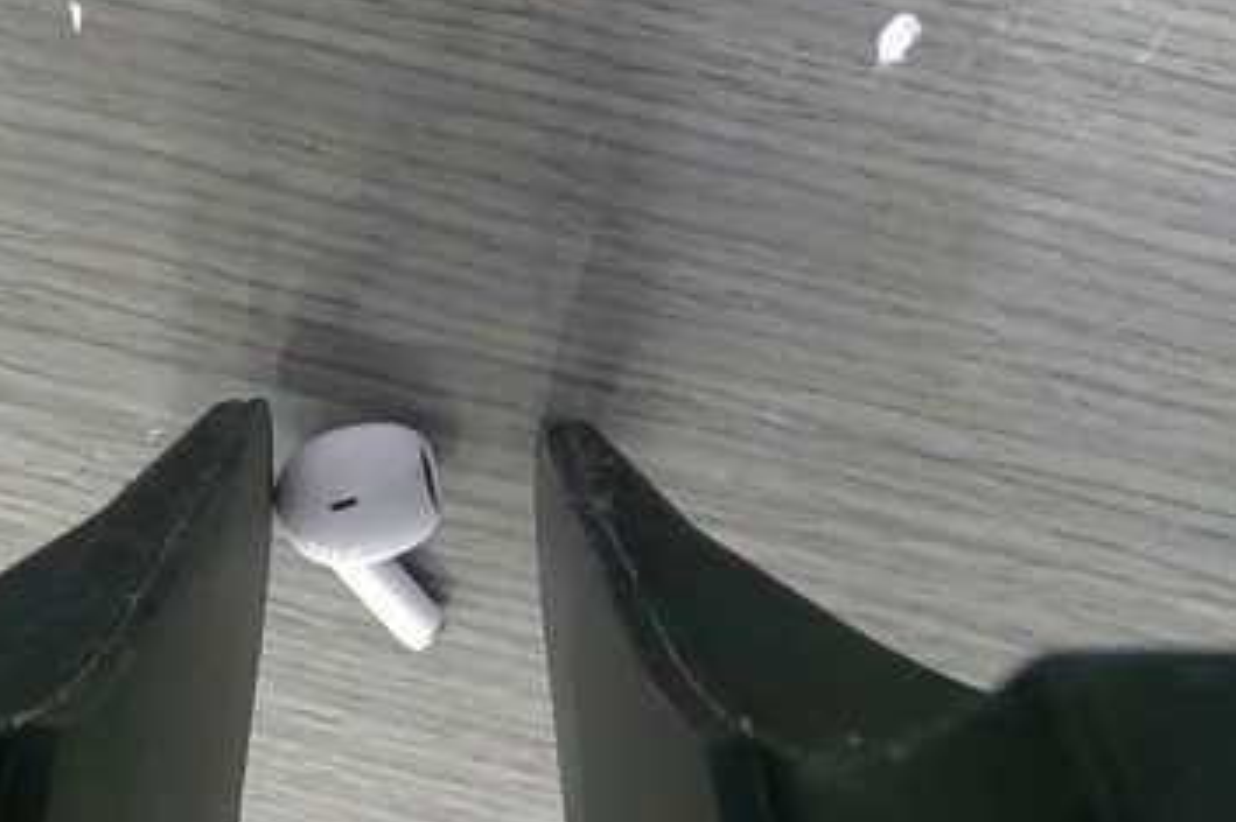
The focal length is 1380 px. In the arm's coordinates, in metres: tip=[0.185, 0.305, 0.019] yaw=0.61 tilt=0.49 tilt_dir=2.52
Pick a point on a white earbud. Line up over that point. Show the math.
White earbud: at (358, 491)
Spot straight below the gripper: (398, 449)
Error right in the image ≈ -0.003 m
Error up in the image ≈ -0.005 m
Image right, in the arm's axes = (cos(yaw), sin(yaw)) = (cos(0.61), sin(0.61)) = (0.820, 0.573)
Image up, in the arm's axes = (-sin(yaw), cos(yaw)) = (-0.573, 0.820)
Move = error right * image right + error up * image up = -0.003 * (0.820, 0.573) + (-0.005) * (-0.573, 0.820) = (0.000, -0.006) m
Goal = tip + move = (0.185, 0.305) + (0.000, -0.006) = (0.185, 0.299) m
Length of the move = sqrt(0.000^2 + (-0.006)^2) = 0.006 m
Already lined up (within 0.02 m)? 0.006 < 0.02, so yes
